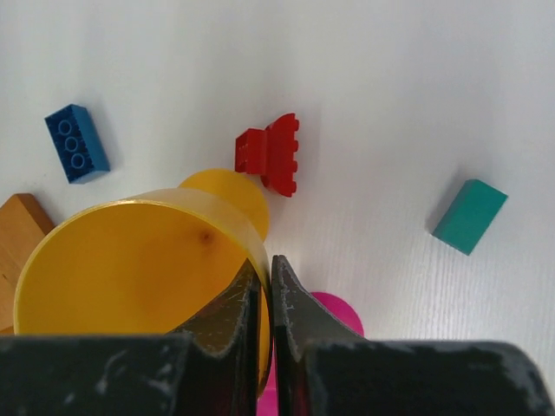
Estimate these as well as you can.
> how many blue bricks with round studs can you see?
just one
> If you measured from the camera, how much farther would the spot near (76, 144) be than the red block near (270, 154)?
4.5 cm
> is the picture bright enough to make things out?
yes, it's evenly lit with soft shadows, though a little soft in detail.
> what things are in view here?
a yellow cup-like thing at the black gripper, a blue studded brick, a red toy piece, a teal block, a brown block and something bright pink on a pale surface.
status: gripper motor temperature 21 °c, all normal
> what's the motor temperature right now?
21 °c
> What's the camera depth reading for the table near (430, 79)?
28.8 cm
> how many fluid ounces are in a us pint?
16 fluid ounces
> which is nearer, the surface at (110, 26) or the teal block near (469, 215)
The teal block near (469, 215)
